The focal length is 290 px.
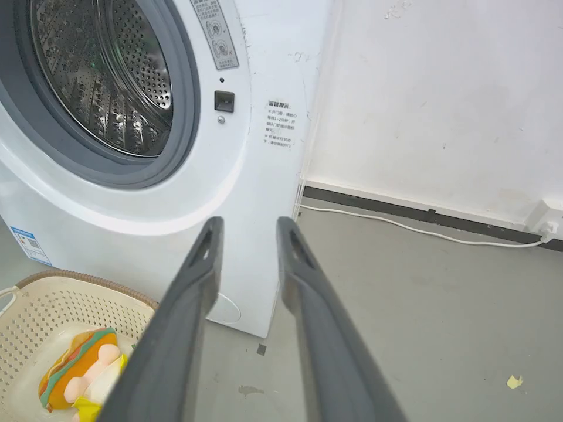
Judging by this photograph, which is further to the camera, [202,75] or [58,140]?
[58,140]

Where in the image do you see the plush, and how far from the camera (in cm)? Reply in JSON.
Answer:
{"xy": [82, 366], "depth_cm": 43.0}

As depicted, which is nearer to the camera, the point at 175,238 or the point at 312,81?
the point at 312,81

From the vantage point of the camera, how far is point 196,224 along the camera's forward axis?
412 millimetres

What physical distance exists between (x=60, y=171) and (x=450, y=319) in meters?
0.870

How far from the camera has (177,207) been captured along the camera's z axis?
42.6 cm

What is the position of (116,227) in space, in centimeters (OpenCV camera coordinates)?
(-29.1, 2.8, 46.9)

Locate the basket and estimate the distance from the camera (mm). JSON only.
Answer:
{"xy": [44, 304], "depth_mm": 494}

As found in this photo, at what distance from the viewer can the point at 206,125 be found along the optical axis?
1.100ft

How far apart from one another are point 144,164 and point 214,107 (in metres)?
0.216

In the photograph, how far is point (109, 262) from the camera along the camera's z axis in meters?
0.535

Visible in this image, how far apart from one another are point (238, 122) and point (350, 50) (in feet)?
1.756

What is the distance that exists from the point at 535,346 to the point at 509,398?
0.534ft

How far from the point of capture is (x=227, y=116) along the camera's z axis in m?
0.323

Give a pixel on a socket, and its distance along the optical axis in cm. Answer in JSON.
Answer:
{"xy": [555, 217], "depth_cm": 84.4}

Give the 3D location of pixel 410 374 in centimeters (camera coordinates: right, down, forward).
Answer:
(25.3, 32.5, 60.1)

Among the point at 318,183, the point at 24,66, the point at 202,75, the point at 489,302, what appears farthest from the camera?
the point at 318,183

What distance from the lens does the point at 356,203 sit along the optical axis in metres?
0.969

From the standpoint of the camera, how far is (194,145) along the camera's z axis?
1.168 ft

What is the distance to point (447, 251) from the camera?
877 mm
